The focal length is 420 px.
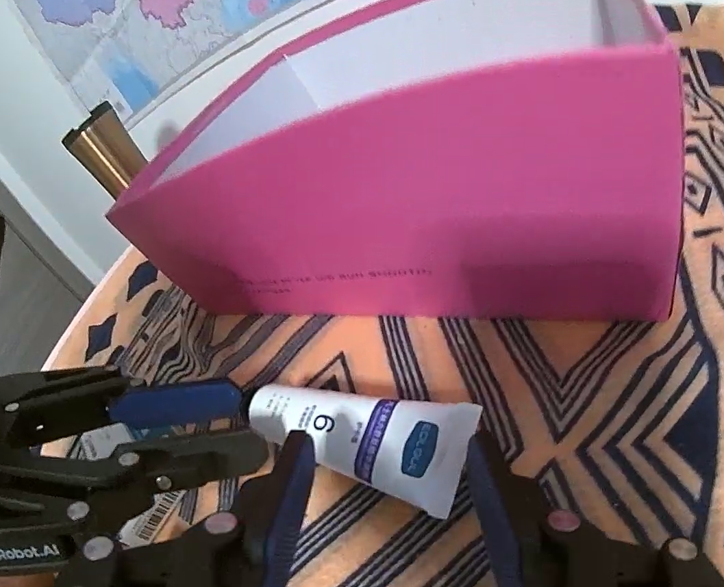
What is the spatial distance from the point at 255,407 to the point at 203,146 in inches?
8.67

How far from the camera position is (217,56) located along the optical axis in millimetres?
448

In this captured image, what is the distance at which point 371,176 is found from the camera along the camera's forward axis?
13.5 centimetres

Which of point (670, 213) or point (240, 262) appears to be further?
point (240, 262)

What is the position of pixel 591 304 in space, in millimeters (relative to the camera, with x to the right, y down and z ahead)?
(85, 2, 141)

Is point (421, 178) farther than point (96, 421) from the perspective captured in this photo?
No

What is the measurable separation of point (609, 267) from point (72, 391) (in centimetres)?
21.6

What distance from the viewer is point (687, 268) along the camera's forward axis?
137 millimetres

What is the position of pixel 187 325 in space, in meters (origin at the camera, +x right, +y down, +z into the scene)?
(-0.124, 0.021, 0.282)

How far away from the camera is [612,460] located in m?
0.107

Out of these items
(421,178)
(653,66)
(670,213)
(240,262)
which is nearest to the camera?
(653,66)

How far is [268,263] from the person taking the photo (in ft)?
0.665

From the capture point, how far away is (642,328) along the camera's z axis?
13.3 cm

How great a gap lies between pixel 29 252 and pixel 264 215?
1.442 m

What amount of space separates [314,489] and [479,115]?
0.144m

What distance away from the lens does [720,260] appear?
0.419ft

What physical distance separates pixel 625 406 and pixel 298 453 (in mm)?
104

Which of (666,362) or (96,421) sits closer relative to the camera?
(666,362)

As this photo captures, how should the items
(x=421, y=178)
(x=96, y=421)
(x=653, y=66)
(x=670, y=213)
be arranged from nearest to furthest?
1. (x=653, y=66)
2. (x=670, y=213)
3. (x=421, y=178)
4. (x=96, y=421)

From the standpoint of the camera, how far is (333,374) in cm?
19.4

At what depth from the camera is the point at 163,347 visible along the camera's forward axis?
11.41 inches

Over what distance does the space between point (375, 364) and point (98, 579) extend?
0.146 m

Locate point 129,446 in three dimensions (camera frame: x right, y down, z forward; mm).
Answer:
(-76, 47, 116)
